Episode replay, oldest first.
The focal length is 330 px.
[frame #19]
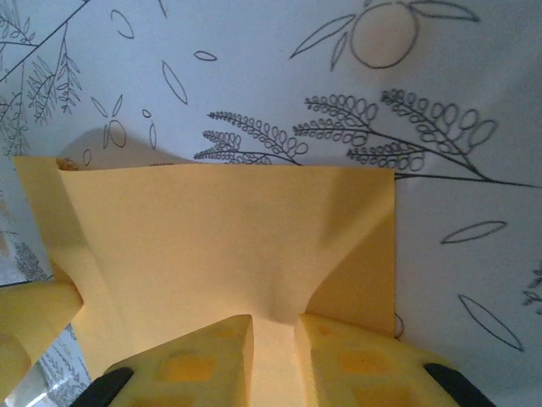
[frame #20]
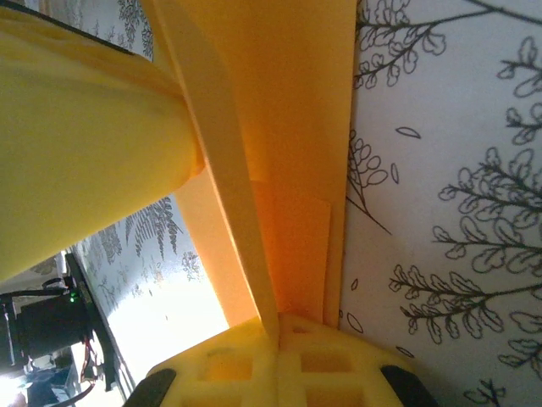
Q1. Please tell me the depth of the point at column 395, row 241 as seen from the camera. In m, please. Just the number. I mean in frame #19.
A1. 0.069

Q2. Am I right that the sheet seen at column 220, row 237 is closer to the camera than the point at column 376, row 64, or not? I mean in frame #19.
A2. No

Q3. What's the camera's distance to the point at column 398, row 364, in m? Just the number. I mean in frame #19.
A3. 0.063

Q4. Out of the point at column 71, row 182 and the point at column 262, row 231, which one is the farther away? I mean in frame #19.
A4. point at column 71, row 182

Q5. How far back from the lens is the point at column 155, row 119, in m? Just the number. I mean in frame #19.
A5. 0.098

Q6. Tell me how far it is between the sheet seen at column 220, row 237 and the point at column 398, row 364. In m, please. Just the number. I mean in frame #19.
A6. 0.056

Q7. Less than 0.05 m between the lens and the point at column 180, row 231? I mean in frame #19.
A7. No

